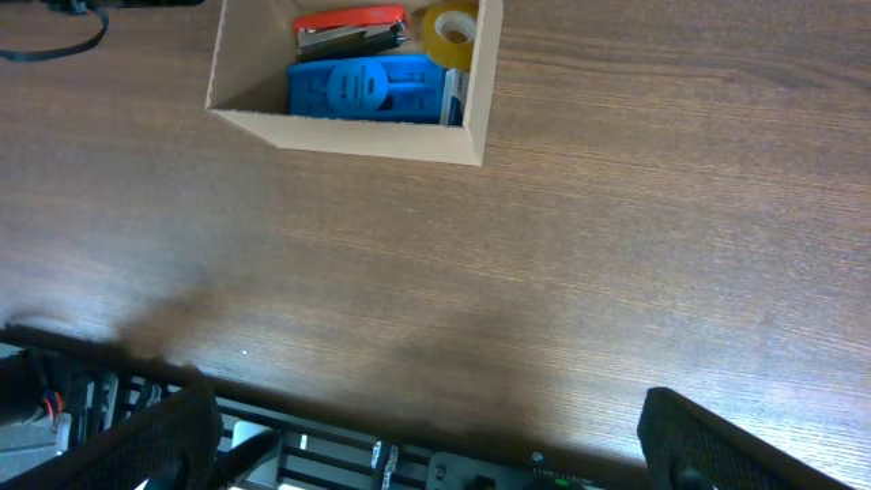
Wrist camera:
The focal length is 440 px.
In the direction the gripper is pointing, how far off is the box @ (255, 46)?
~318 mm.
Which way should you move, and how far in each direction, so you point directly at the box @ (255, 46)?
146 mm to the left and 69 mm up.
